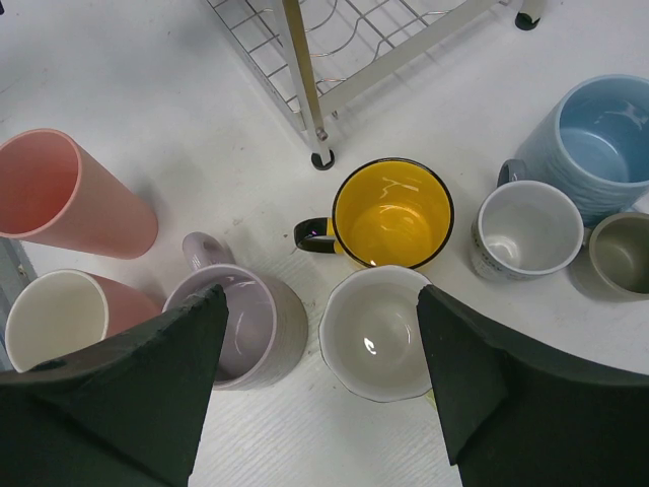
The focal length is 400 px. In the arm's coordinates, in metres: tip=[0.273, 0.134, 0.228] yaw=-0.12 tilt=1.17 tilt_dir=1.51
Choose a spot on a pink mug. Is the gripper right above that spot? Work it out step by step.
Pink mug: at (57, 218)
Going straight down, the gripper lands at: (349, 322)
Offset right in the picture ~ -0.204 m
Offset up in the picture ~ 0.071 m
Picture right, in the arm's axes = (cos(yaw), sin(yaw)) = (cos(-0.12), sin(-0.12)) = (0.993, -0.120)
Picture up, in the arm's axes = (-sin(yaw), cos(yaw)) = (0.120, 0.993)
Move = offset right * picture right + offset up * picture up = -0.204 * (0.993, -0.120) + 0.071 * (0.120, 0.993) = (-0.194, 0.095) m
New position = tip + move = (0.273, 0.134) + (-0.194, 0.095) = (0.079, 0.229) m
Length of the move = sqrt((-0.194)**2 + 0.095**2) = 0.216 m
Lined up (within 0.02 m)? 0.216 >= 0.02, so no
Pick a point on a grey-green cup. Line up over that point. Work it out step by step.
Grey-green cup: at (619, 259)
Going straight down, the gripper lands at: (349, 322)
Offset right in the picture ~ 0.223 m
Offset up in the picture ~ 0.056 m
Picture right, in the arm's axes = (cos(yaw), sin(yaw)) = (cos(-0.12), sin(-0.12)) = (0.993, -0.120)
Picture up, in the arm's axes = (-sin(yaw), cos(yaw)) = (0.120, 0.993)
Move = offset right * picture right + offset up * picture up = 0.223 * (0.993, -0.120) + 0.056 * (0.120, 0.993) = (0.228, 0.029) m
New position = tip + move = (0.273, 0.134) + (0.228, 0.029) = (0.501, 0.163) m
Length of the move = sqrt(0.228**2 + 0.029**2) = 0.230 m
Lined up already (within 0.02 m)? 0.230 >= 0.02, so no
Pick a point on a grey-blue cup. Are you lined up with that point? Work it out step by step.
Grey-blue cup: at (589, 147)
Going straight down, the gripper lands at: (349, 322)
Offset right in the picture ~ 0.215 m
Offset up in the picture ~ 0.160 m
Picture right, in the arm's axes = (cos(yaw), sin(yaw)) = (cos(-0.12), sin(-0.12)) = (0.993, -0.120)
Picture up, in the arm's axes = (-sin(yaw), cos(yaw)) = (0.120, 0.993)
Move = offset right * picture right + offset up * picture up = 0.215 * (0.993, -0.120) + 0.160 * (0.120, 0.993) = (0.233, 0.133) m
New position = tip + move = (0.273, 0.134) + (0.233, 0.133) = (0.506, 0.267) m
Length of the move = sqrt(0.233**2 + 0.133**2) = 0.268 m
Lined up (within 0.02 m)? 0.268 >= 0.02, so no
